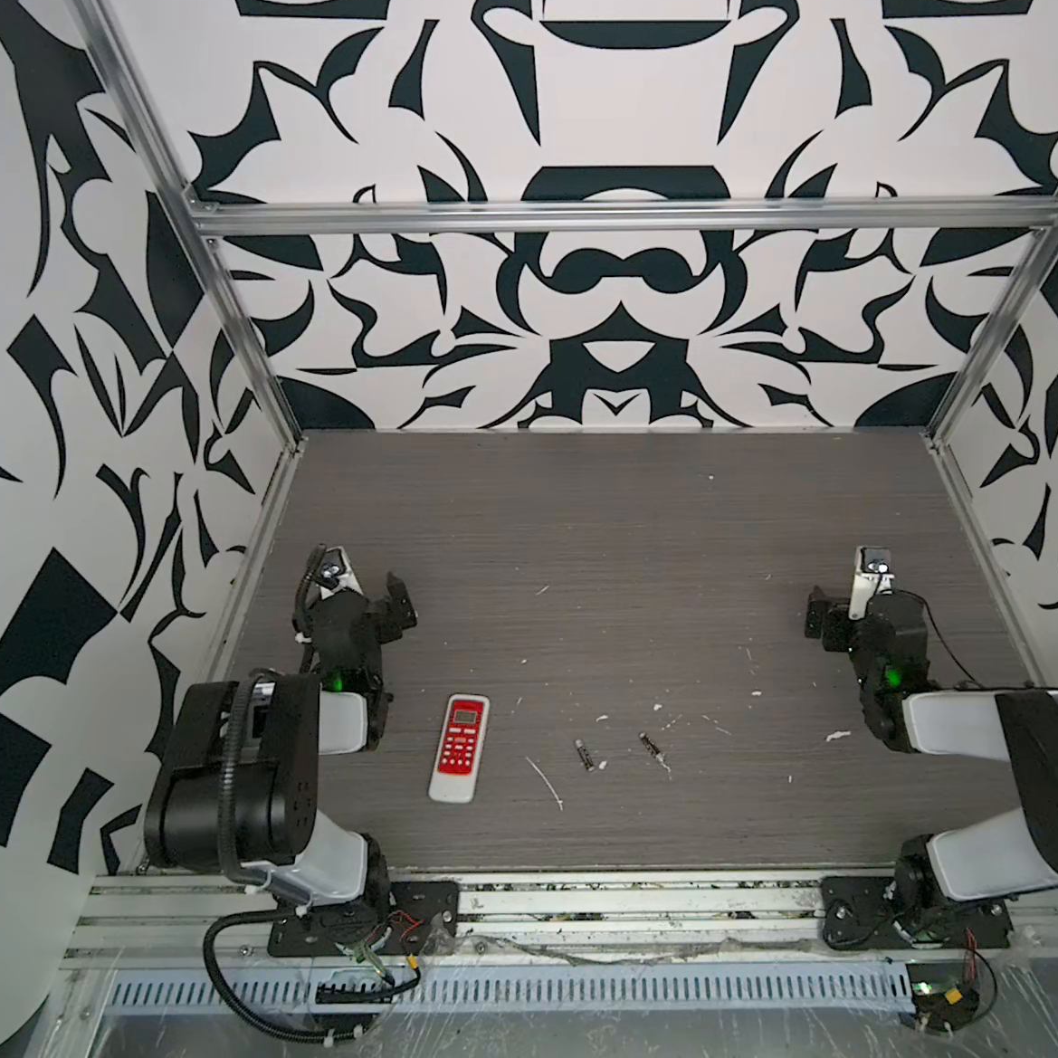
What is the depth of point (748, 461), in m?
1.241
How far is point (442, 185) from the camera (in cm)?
92.3
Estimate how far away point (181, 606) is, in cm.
95.8
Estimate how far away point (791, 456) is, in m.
1.232
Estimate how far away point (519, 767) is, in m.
0.865
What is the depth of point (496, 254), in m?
1.005
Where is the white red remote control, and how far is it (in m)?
(461, 741), 0.865 m
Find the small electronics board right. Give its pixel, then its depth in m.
(948, 996), 0.716 m
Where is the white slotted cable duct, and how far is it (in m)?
(662, 983), 0.721 m
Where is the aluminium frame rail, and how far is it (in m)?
(467, 210), 0.953 m
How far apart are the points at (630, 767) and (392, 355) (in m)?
0.753
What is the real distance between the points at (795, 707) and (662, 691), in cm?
17.4
